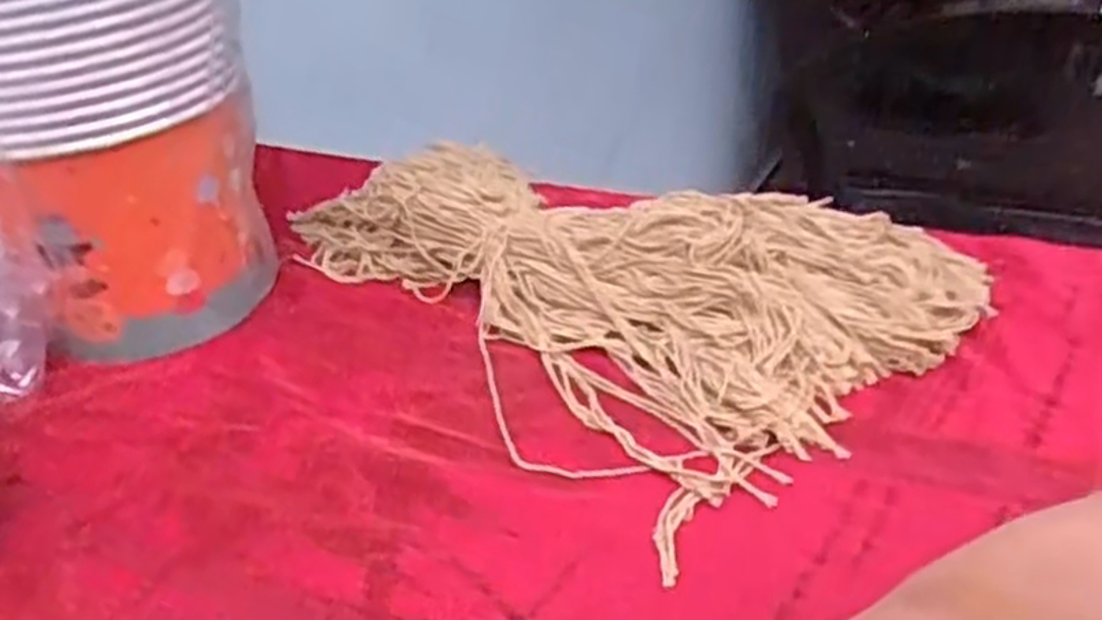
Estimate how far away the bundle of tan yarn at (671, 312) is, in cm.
57.6
